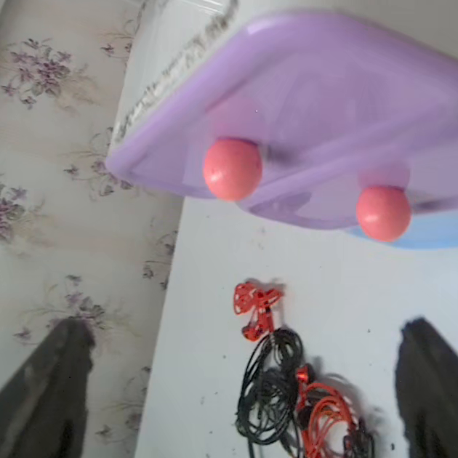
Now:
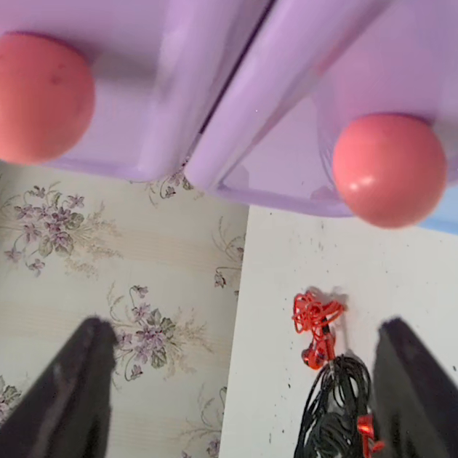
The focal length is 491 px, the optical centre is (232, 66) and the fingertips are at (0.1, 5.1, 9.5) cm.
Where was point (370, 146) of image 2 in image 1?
[376, 201]
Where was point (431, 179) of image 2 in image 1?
[404, 219]
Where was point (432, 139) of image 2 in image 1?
[403, 198]
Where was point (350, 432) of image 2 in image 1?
[287, 381]
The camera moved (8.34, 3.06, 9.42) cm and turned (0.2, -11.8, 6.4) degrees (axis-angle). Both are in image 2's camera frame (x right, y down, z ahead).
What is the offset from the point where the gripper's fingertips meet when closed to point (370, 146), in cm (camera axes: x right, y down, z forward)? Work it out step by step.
In image 1: (376, 201)
Lens distortion: small
With the camera's turn undone = (376, 201) rotated by (-0.2, 11.8, -6.4) degrees = (511, 191)
Shift in x = 511 − 370 = 141 px
Pixels from centre = 511 − 232 = 279 px
Depth = (focal length × move right − pixels from centre × move ahead) / shift = (491 × 8.34 − 279 × 9.42) / 141 = (4094.94 − 2628.18) / 141 = 1466.76 / 141 = 10.4 cm
Right of the camera = (x − centre x) × depth / focal length = (370 − 232) × 10.4 / 491 = 2.9 cm
Down from the camera = (y − centre y) × depth / focal length = (146 − 66) × 10.4 / 491 = 1.7 cm
From the fingertips = (right, down, depth) − fingertips = (2.9, 1.7, 10.4) − (0.1, 5.1, 9.5) = (2.8, -3.4, 0.9) cm
Between the fingers? no
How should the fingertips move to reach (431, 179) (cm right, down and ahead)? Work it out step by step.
In image 1: (404, 219)
Lens distortion: small
With the camera's turn undone = (404, 219) rotated by (-0.2, 11.8, -6.4) degrees = (547, 209)
Shift in x = 547 − 431 = 116 px
Pixels from centre = 547 − 232 = 315 px
Depth = (focal length × move right − pixels from centre × move ahead) / shift = (491 × 8.34 − 315 × 9.42) / 116 = (4094.94 − 2967.3) / 116 = 1127.64 / 116 = 9.7 cm
Right of the camera = (x − centre x) × depth / focal length = (431 − 232) × 9.7 / 491 = 3.9 cm
Down from the camera = (y − centre y) × depth / focal length = (179 − 66) × 9.7 / 491 = 2.2 cm
From the fingertips = (right, down, depth) − fingertips = (3.9, 2.2, 9.7) − (0.1, 5.1, 9.5) = (3.8, -2.9, 0.2) cm
Between the fingers? no
